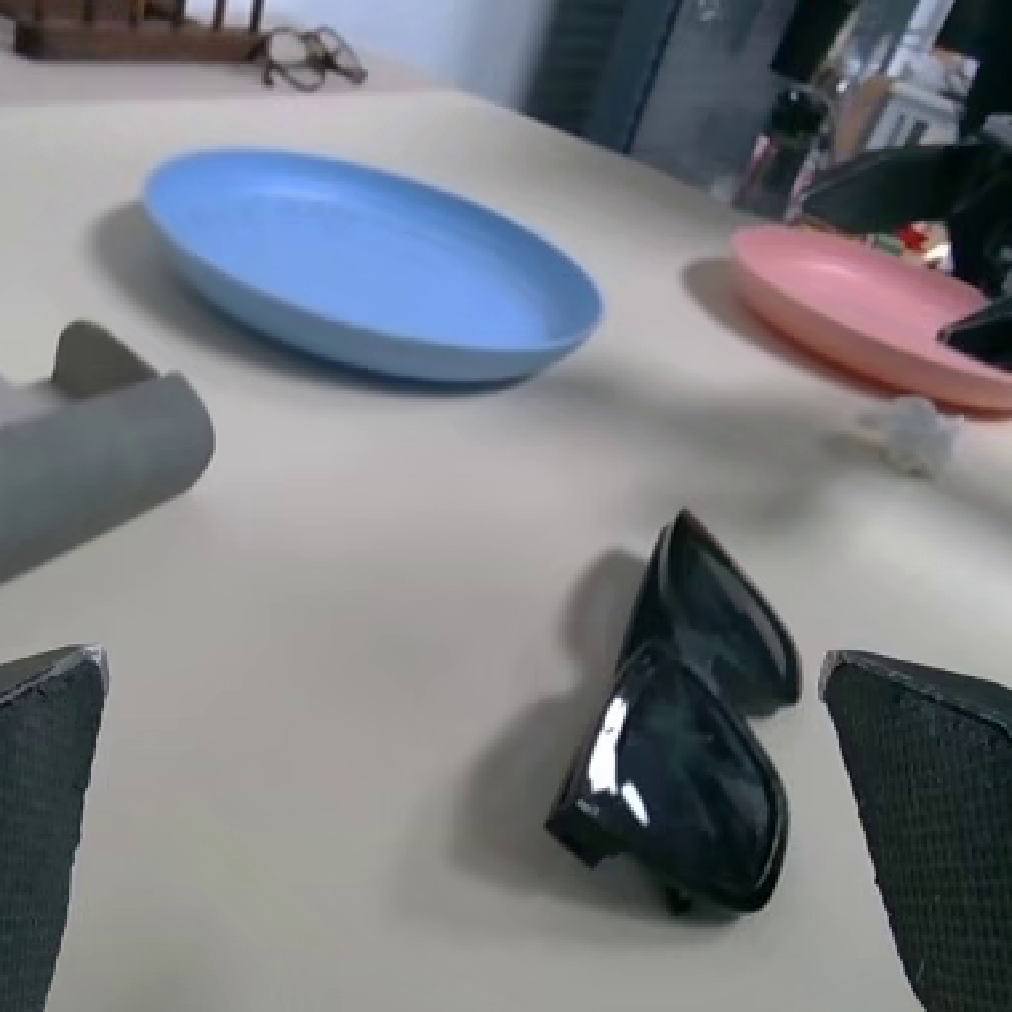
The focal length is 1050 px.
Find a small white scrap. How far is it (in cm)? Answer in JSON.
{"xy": [914, 430], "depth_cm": 43.7}
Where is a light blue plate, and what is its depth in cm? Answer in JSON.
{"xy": [376, 270], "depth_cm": 46.0}
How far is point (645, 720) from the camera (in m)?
0.224
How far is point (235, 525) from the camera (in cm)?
29.2
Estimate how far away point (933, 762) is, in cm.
8.4
